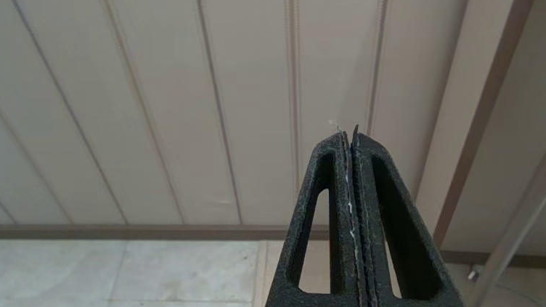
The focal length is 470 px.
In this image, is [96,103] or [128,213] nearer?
[96,103]

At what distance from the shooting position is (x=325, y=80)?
71.3cm

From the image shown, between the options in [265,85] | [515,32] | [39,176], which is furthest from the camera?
[39,176]

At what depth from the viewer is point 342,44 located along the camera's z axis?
2.176ft

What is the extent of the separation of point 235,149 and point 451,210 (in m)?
0.371

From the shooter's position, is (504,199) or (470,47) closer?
(470,47)

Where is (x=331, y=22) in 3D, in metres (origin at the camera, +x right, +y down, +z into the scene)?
(0.079, -0.175, 0.640)

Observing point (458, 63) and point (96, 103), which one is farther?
point (96, 103)

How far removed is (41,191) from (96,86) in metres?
0.320

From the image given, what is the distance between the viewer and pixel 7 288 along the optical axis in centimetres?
98.2

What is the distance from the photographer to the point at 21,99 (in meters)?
0.776

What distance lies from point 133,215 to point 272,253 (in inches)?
11.67

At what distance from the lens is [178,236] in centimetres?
102.3

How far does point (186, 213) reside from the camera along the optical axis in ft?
3.215

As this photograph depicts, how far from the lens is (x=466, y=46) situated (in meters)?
0.576

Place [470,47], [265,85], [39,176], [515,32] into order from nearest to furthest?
[515,32] → [470,47] → [265,85] → [39,176]

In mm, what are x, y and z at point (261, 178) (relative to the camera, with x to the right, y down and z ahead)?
(-20, 48, 886)

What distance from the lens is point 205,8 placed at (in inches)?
25.19

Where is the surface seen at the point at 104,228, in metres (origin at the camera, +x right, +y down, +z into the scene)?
(-0.350, 0.158, 1.023)

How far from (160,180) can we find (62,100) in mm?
222

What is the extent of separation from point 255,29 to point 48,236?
688 mm

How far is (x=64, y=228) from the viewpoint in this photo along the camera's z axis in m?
1.031

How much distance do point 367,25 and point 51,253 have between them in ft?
2.606
